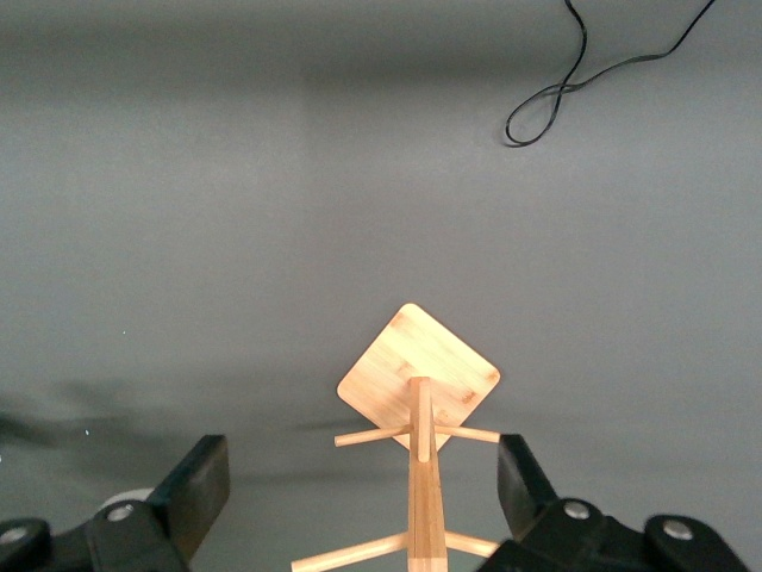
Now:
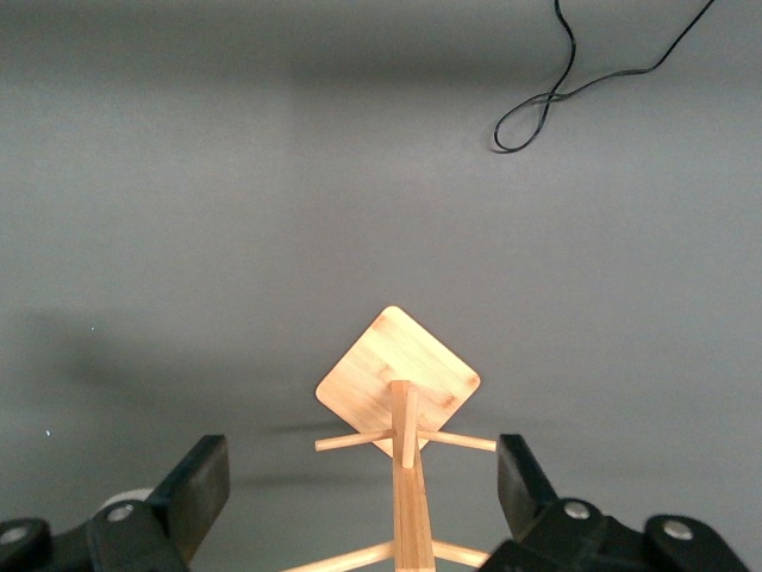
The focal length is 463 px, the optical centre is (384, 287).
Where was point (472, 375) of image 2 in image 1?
[491, 371]
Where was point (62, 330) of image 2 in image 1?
[96, 335]
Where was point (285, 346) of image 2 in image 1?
[305, 345]
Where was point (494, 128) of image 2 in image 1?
[506, 122]
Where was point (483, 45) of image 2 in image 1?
[492, 40]
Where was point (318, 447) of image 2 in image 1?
[337, 443]
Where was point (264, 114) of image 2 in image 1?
[279, 120]
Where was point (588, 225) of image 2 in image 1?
[606, 216]
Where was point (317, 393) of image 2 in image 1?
[338, 391]
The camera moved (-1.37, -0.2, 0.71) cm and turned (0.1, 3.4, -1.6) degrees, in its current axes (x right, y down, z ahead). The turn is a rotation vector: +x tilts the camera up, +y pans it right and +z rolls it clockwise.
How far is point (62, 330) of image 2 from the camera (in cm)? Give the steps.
In image 1: (96, 335)
Lens distortion: small
Corrected for the turn = (96, 335) rotated by (-0.1, -3.4, 1.6) degrees = (55, 329)
Parallax in x = 55 - 62 = -7 px, too small to triangulate
Estimated depth ≈ 60.0 cm
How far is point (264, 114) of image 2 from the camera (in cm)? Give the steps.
In image 1: (279, 120)
Lens distortion: small
Corrected for the turn = (279, 120) rotated by (-0.1, -3.4, 1.6) degrees = (255, 115)
Parallax in x = 255 - 264 = -9 px, too small to triangulate
Estimated depth ≈ 56.6 cm
